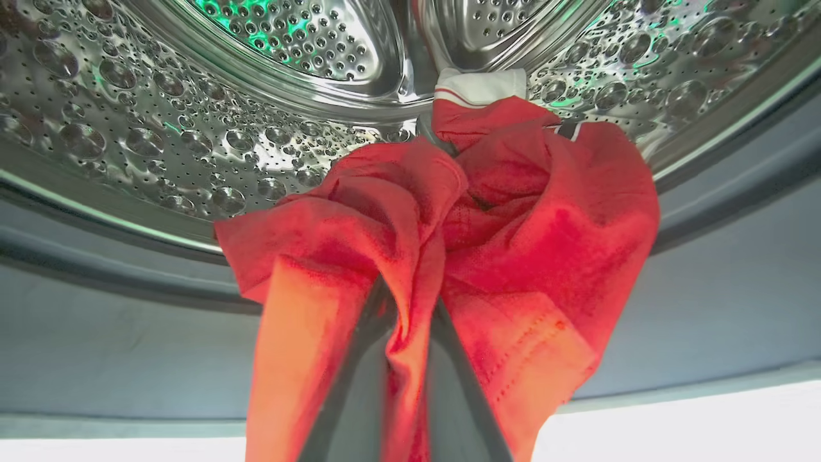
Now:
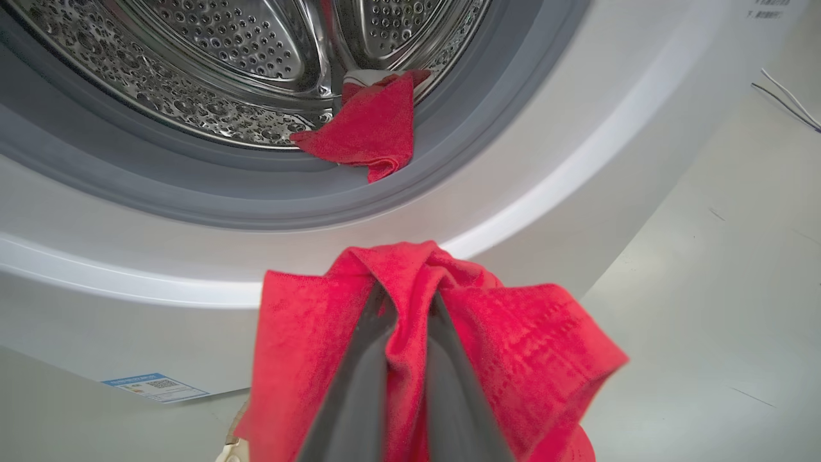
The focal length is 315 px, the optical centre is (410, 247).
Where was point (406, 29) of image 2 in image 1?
[524, 7]
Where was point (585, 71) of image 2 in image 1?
out of view
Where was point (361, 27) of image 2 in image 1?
[460, 7]
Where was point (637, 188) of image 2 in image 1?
out of view
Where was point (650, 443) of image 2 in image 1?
out of view
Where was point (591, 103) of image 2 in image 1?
out of view
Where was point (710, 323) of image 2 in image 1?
out of view
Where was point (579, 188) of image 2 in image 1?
out of view
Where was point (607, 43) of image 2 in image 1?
out of view
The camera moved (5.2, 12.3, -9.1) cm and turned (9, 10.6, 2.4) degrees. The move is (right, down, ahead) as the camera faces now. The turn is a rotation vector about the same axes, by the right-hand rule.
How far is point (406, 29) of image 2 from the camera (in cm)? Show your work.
In image 1: (524, 7)
Lens distortion: too large to triangulate
Estimated depth ≈ 46.9 cm
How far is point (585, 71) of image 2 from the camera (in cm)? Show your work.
In image 1: out of view, so can't triangulate
Estimated depth ≈ 17.0 cm
